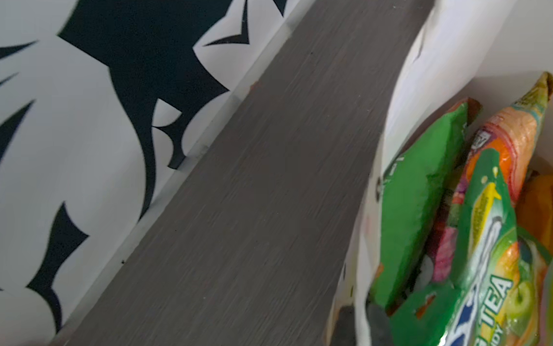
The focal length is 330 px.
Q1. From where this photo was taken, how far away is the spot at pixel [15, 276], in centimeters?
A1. about 40.9 cm

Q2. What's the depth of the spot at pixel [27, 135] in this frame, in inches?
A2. about 13.3 in

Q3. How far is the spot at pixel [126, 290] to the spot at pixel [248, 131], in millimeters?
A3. about 216 mm

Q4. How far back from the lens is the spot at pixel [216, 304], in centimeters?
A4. about 39.5 cm

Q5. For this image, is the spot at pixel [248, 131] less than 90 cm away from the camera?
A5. yes

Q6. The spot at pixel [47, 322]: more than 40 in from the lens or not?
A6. no

